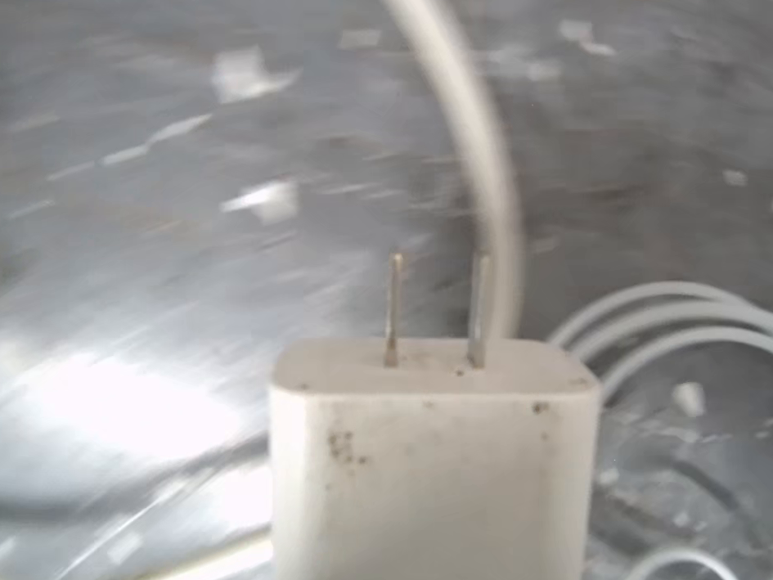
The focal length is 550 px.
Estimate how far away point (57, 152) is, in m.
0.121
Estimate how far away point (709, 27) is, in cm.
11.8
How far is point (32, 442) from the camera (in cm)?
13.5
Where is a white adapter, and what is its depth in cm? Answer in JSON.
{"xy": [430, 450], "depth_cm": 7.2}
